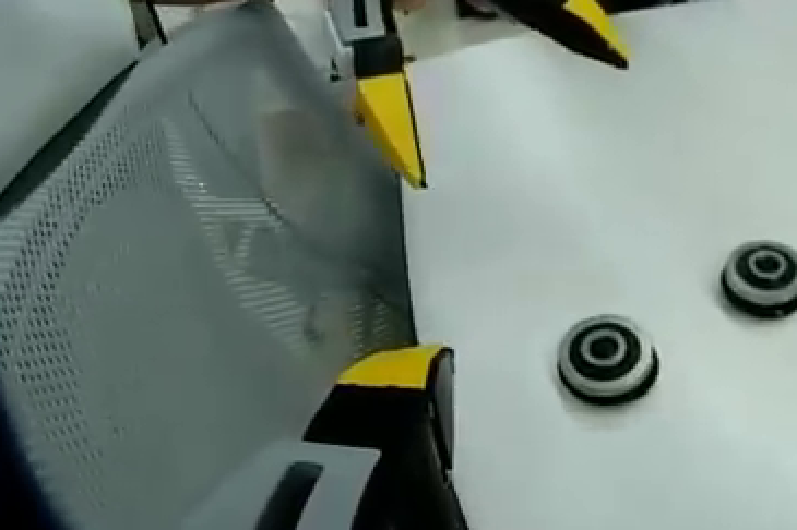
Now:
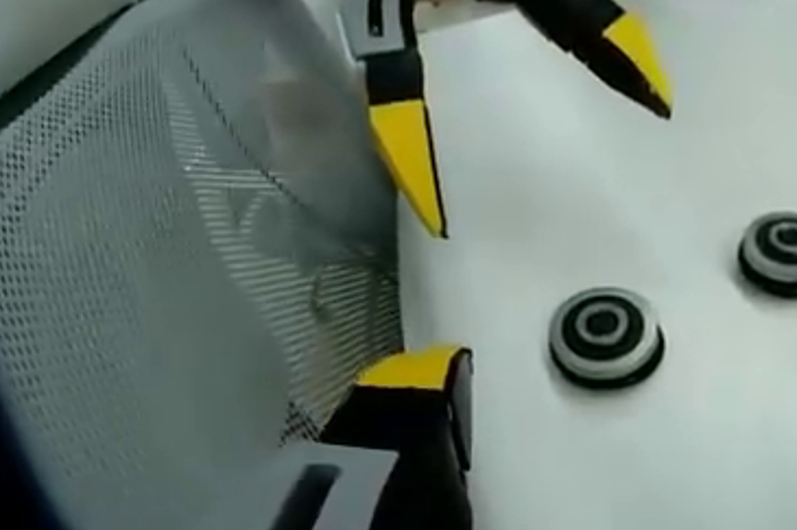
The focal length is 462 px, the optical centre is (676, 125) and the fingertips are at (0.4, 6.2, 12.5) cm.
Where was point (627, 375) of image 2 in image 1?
[626, 392]
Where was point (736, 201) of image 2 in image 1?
[717, 228]
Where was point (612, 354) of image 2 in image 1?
[613, 374]
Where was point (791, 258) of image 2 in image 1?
[768, 283]
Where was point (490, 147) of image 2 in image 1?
[476, 173]
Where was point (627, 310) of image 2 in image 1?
[625, 336]
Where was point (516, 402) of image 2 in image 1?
[528, 419]
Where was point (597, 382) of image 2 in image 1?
[600, 399]
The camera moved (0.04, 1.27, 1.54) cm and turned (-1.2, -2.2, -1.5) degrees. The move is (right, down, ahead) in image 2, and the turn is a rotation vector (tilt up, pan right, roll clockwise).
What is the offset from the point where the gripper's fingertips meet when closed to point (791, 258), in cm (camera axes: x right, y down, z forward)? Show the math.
Same point in image 1: (768, 283)
Lens distortion: too large to triangulate
Depth ~ 19.1 cm
Right of the camera ~ 5.0 cm
Down from the camera ~ 5.8 cm
From the fingertips = (right, down, depth) - fingertips = (5.0, 5.8, 19.1) - (0.4, 6.2, 12.5) = (4.6, -0.4, 6.6) cm
If I closed now, would that point be between the fingertips? no
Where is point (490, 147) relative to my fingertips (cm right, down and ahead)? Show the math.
Same point in image 1: (476, 173)
Lens distortion: too large to triangulate
Depth ~ 30.2 cm
Right of the camera ~ -12.9 cm
Down from the camera ~ 1.5 cm
From the fingertips = (right, down, depth) - fingertips = (-12.9, 1.5, 30.2) - (0.4, 6.2, 12.5) = (-13.3, -4.7, 17.7) cm
If I closed now, would that point be between the fingertips? no
